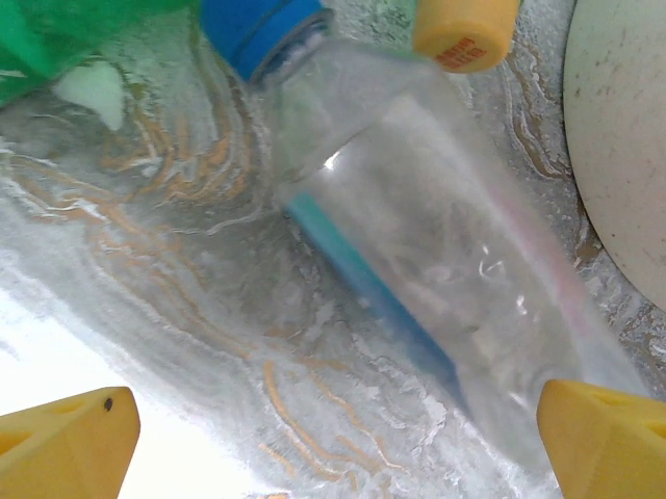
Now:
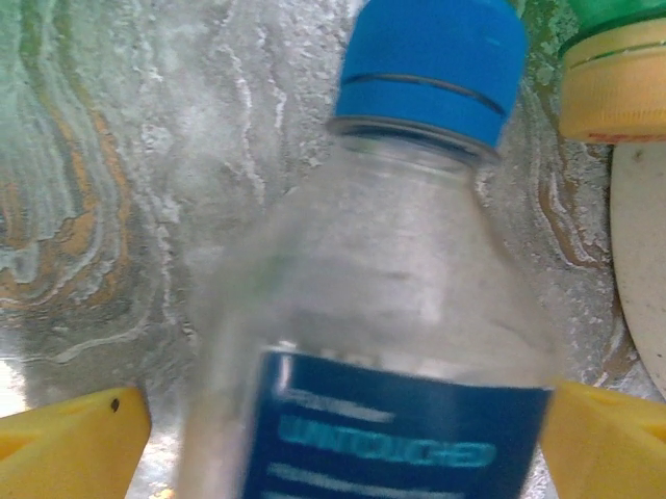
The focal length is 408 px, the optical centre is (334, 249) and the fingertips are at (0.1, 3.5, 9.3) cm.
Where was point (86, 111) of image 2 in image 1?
[224, 75]
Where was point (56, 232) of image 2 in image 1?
[207, 149]
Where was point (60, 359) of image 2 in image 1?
[209, 232]
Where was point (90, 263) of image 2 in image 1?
[226, 170]
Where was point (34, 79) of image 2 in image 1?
[196, 58]
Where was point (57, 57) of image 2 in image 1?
[208, 44]
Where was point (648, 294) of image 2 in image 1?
[597, 188]
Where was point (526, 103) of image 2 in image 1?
[498, 65]
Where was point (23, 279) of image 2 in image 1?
[188, 179]
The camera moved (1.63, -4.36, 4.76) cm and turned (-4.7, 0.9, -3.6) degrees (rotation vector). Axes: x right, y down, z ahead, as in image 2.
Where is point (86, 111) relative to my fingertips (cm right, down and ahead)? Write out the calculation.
In image 1: (224, 75)
Lens distortion: small
Corrected for the turn = (224, 75) rotated by (4.7, -0.9, 3.6) degrees = (225, 26)
Disparity in x = 225 - 86 = 139 px
Pixels from centre = 225 - 334 = -109 px
Depth = (focal length * move right - pixels from centre * move ahead) / disparity = (408 * 1.63 - (-109) * 4.76) / 139 = (665.04 - (-518.84)) / 139 = 1183.88 / 139 = 8.5 cm
Right of the camera = (x - centre x) * depth / focal length = (86 - 334) * 8.5 / 408 = -5.2 cm
Down from the camera = (y - centre y) * depth / focal length = (111 - 249) * 8.5 / 408 = -2.9 cm
Offset = (right, down, depth) - fingertips = (-5.2, -2.9, 8.5) - (0.1, 3.5, 9.3) = (-5.3, -6.4, -0.8) cm
Would closing now pinch that exact spot? no
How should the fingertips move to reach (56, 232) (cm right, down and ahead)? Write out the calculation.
In image 1: (207, 149)
Lens distortion: small
Corrected for the turn = (207, 149) rotated by (4.7, -0.9, 3.6) degrees = (204, 104)
Disparity in x = 204 - 56 = 148 px
Pixels from centre = 204 - 334 = -130 px
Depth = (focal length * move right - pixels from centre * move ahead) / disparity = (408 * 1.63 - (-130) * 4.76) / 148 = (665.04 - (-618.8)) / 148 = 1283.84 / 148 = 8.7 cm
Right of the camera = (x - centre x) * depth / focal length = (56 - 334) * 8.7 / 408 = -5.9 cm
Down from the camera = (y - centre y) * depth / focal length = (232 - 249) * 8.7 / 408 = -0.4 cm
Offset = (right, down, depth) - fingertips = (-5.9, -0.4, 8.7) - (0.1, 3.5, 9.3) = (-6.0, -3.9, -0.6) cm
Would closing now pinch that exact spot? no
